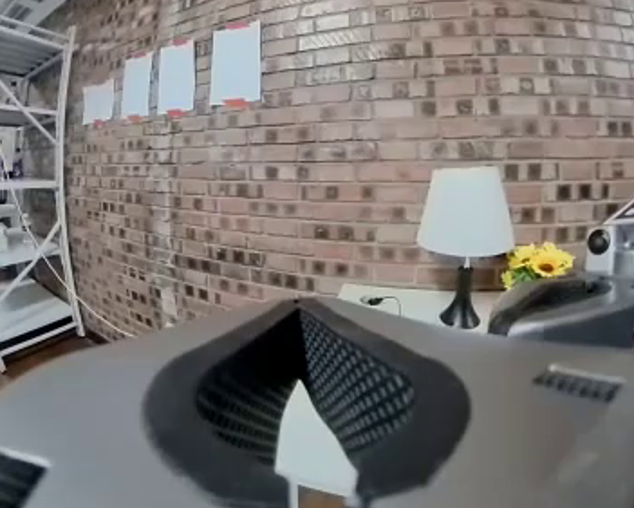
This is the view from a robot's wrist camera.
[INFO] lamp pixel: (463, 219)
